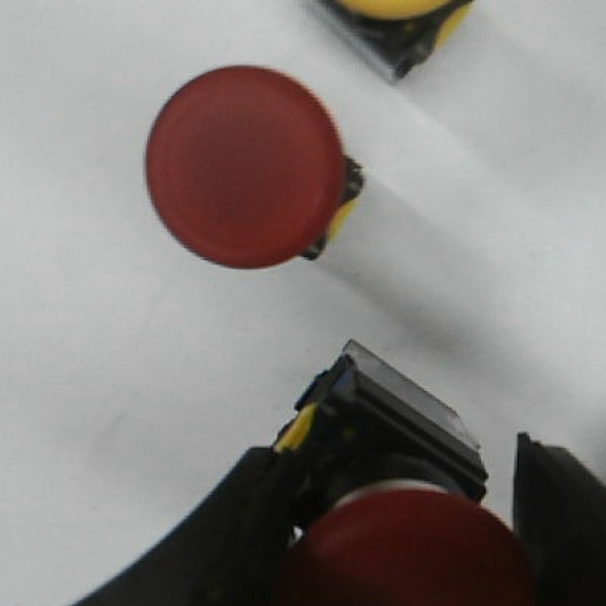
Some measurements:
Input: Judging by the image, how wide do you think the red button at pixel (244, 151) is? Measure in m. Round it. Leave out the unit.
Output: 0.04
